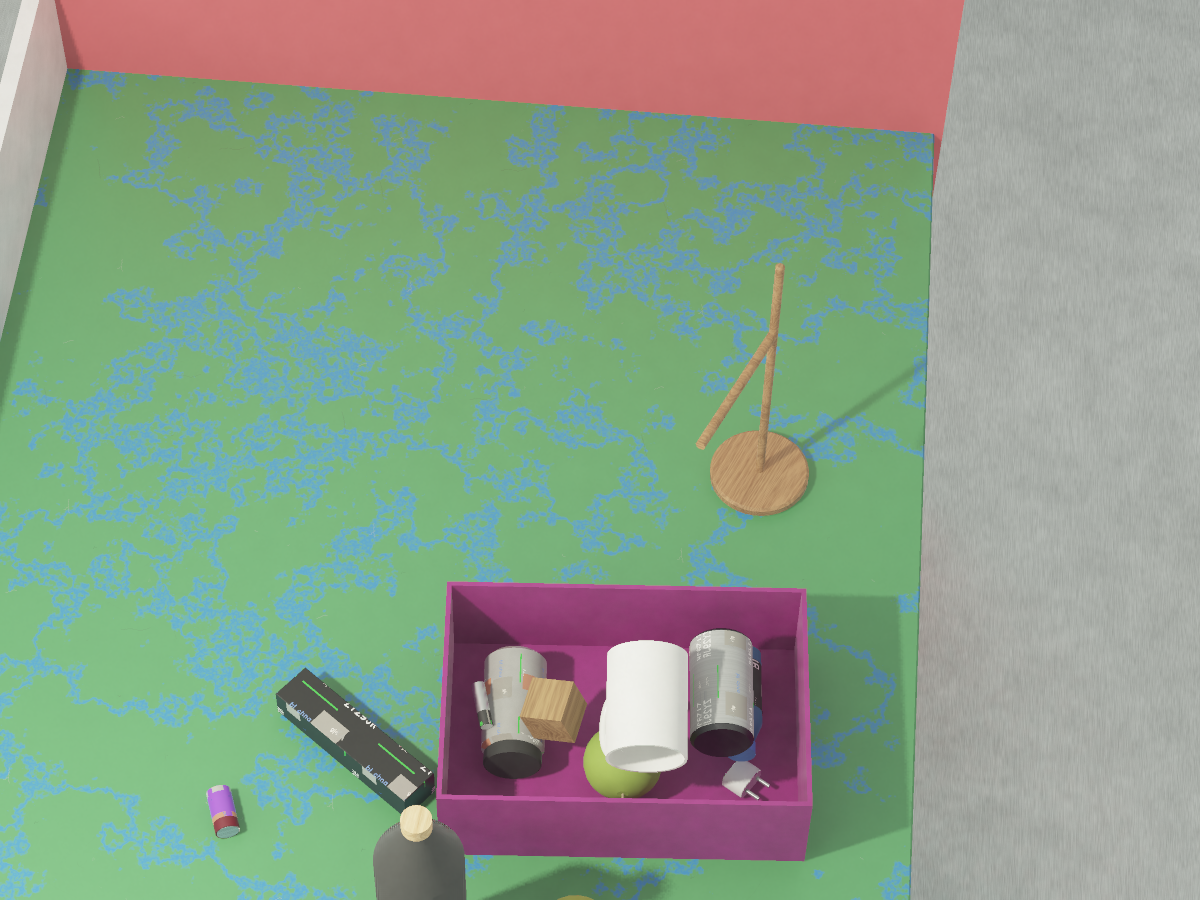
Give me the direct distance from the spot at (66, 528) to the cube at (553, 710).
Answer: Somewhere around 63 cm.
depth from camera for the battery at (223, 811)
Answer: 322 cm.
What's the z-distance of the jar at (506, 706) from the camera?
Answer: It's 325 cm away.
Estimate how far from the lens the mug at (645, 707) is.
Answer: Close to 312 cm.
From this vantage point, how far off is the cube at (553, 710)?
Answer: Estimated at 320 cm.
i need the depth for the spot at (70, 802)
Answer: Maybe 326 cm.
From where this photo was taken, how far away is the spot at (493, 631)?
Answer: About 335 cm from the camera.
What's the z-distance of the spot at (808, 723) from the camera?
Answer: I'd estimate 319 cm.
